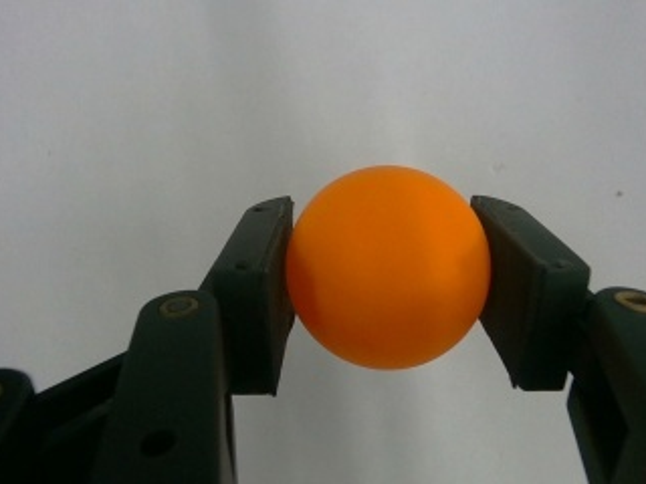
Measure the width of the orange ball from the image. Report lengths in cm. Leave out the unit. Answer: 4.2
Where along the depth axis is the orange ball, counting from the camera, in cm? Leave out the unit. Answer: 8.4
